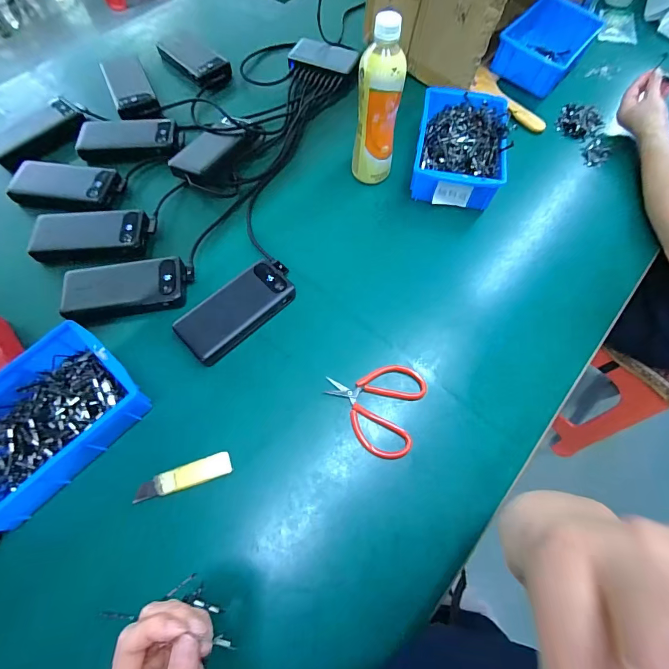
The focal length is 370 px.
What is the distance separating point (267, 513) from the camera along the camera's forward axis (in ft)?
1.43

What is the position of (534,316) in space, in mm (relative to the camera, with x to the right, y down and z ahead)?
(292, -26, 541)

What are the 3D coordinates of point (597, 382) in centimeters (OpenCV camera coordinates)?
(84.3, 15.4, 119.1)

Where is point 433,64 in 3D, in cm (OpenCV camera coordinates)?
(18.3, -49.9, 68.7)

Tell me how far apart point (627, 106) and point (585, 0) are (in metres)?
0.35

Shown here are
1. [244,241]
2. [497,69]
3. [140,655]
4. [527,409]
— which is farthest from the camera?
[497,69]

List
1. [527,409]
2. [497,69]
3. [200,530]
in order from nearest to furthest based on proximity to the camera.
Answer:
[200,530] → [527,409] → [497,69]

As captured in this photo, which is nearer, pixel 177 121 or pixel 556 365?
pixel 556 365

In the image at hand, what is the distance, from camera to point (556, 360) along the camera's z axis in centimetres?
50.0

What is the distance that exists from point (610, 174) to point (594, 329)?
0.31 metres

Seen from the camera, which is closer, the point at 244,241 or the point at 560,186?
the point at 244,241

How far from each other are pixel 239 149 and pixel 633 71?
82.6cm

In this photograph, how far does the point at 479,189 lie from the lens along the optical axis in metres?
0.56

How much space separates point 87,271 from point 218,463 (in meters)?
0.32

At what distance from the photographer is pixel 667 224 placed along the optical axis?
1.799 feet

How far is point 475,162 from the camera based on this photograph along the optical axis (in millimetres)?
543

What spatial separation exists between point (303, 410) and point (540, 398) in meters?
0.30

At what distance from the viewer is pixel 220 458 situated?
0.43m

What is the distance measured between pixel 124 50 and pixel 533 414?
990 mm

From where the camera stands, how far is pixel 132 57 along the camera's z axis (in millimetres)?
742

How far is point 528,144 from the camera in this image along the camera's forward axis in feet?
2.25

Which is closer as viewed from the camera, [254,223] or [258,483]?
[258,483]

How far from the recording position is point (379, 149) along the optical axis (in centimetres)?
55.7
